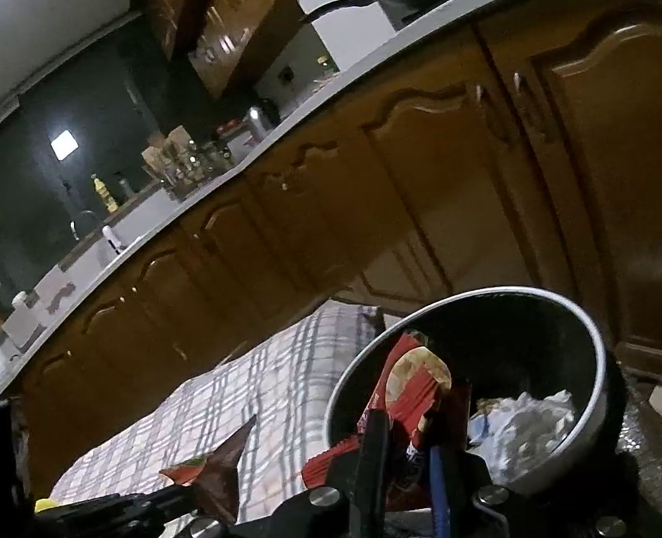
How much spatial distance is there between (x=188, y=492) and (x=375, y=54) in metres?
0.721

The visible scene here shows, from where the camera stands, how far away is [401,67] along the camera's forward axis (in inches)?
25.80

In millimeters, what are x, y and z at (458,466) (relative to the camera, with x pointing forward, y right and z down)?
(84, 31, 49)

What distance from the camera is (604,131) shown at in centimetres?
42.6

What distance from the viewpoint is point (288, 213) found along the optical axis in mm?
1547

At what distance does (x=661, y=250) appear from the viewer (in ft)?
1.444

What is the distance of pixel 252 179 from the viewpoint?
1.637 meters

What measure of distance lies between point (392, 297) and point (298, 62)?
1281mm

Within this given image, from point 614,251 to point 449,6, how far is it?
47.4cm

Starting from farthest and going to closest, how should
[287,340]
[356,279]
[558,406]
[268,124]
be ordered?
[268,124] → [356,279] → [287,340] → [558,406]

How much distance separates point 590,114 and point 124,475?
32.14 inches

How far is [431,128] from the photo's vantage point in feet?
2.302

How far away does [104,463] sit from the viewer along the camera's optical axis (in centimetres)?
50.5

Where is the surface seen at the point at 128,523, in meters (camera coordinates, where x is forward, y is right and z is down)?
(0.133, -0.100, 0.109)

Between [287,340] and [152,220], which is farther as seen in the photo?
[152,220]

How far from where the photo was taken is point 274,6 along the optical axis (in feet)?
3.970

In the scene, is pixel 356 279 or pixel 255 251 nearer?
pixel 356 279

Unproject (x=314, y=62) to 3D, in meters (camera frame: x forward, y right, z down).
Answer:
(1.663, -0.115, -0.972)

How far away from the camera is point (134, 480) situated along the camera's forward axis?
1.321 feet

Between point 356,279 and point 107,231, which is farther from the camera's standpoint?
point 107,231

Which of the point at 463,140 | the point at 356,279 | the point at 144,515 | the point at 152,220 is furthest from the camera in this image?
the point at 152,220

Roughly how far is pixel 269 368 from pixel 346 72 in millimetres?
618

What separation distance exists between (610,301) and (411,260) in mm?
570
